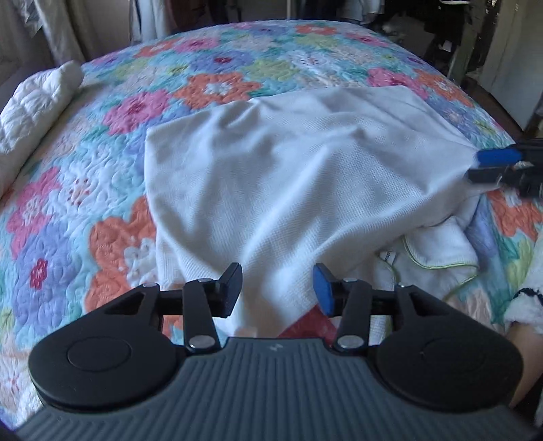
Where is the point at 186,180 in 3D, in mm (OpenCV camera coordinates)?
(-101, -37, 278)

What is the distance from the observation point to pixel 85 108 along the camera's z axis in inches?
18.03

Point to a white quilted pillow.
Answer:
[37,98]

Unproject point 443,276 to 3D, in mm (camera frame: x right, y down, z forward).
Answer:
(191, 73, 236)

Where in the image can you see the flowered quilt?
(102, 142)

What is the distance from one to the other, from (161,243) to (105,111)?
41.0 centimetres

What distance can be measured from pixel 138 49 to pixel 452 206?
40.68 inches

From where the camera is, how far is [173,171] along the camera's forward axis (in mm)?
288

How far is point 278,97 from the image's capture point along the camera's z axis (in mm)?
373

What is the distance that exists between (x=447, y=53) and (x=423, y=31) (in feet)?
1.084

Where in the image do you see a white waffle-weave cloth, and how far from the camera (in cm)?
(272, 163), 29.9 cm

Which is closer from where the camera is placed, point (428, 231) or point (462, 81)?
point (428, 231)

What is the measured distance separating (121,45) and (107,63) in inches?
26.66

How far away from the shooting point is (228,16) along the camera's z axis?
978 mm

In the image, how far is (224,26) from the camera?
0.773 metres

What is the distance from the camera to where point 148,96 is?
1.487 ft

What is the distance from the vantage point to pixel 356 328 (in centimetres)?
6.6

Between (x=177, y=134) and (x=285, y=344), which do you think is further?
(x=177, y=134)

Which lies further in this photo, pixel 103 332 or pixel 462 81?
pixel 462 81

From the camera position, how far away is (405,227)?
0.787ft
